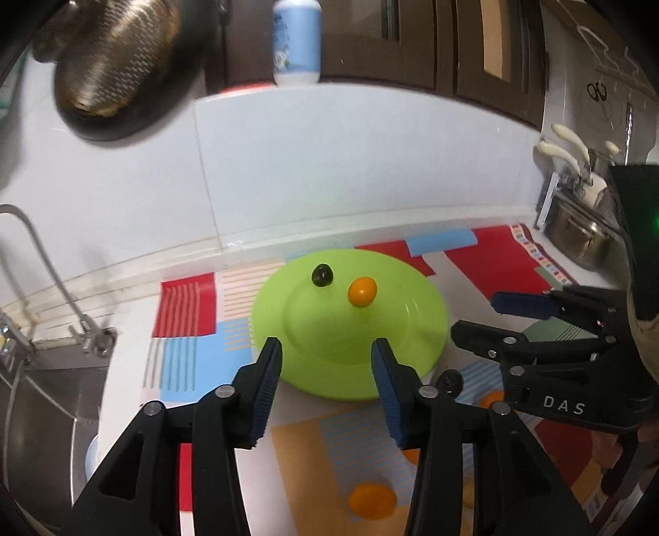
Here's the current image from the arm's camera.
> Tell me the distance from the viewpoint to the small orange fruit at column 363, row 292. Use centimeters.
About 27.5 centimeters from the camera.
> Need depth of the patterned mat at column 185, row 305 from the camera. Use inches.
Approximately 11.5 inches.
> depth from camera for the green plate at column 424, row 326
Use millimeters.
Estimated at 259 millimeters.
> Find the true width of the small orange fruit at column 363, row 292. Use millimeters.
Looks like 33 millimeters.
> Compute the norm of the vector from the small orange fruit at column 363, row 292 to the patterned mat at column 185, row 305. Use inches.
Approximately 8.8 inches.
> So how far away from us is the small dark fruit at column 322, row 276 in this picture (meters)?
Maybe 0.308 meters.
